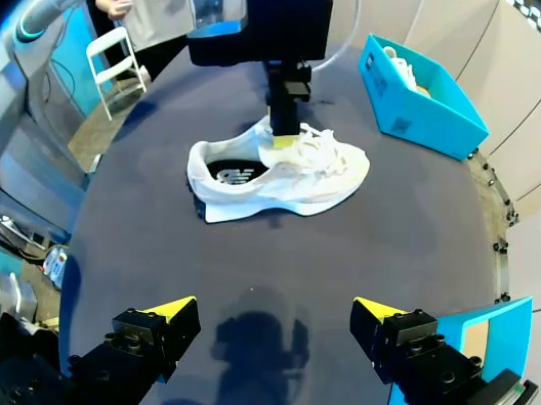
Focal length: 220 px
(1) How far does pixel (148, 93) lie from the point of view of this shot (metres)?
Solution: 0.497 metres
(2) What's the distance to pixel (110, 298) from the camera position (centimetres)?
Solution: 26.4 centimetres
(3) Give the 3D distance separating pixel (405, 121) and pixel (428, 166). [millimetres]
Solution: 123 millimetres
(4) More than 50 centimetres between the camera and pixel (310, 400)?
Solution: no
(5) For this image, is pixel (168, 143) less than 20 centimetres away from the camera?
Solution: no
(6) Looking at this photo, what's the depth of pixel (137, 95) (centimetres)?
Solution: 169.9 centimetres
